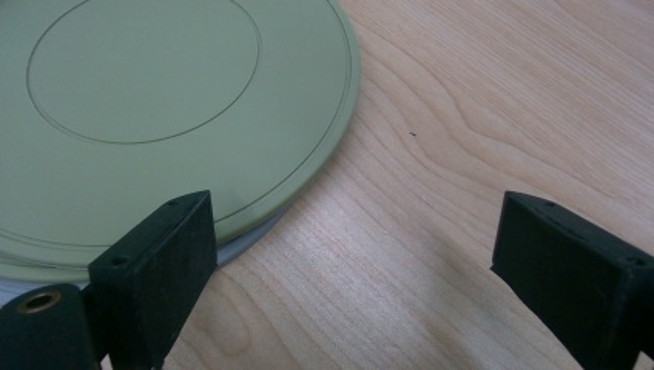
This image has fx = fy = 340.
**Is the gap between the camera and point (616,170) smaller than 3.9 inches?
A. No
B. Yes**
A. No

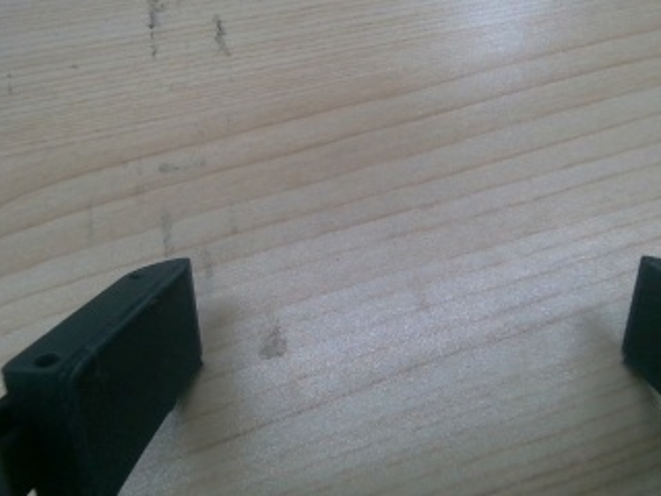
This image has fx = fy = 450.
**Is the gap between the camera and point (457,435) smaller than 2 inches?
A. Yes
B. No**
B. No

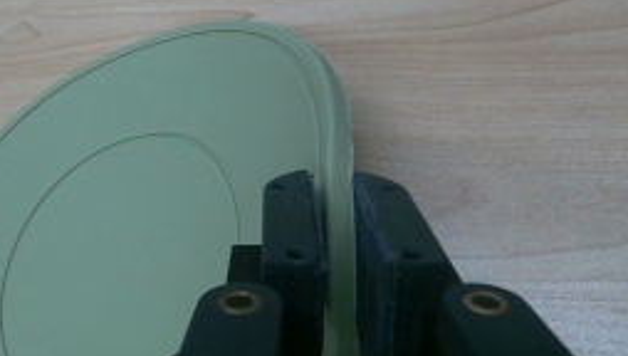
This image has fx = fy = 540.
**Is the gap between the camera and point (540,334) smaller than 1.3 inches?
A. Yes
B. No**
B. No

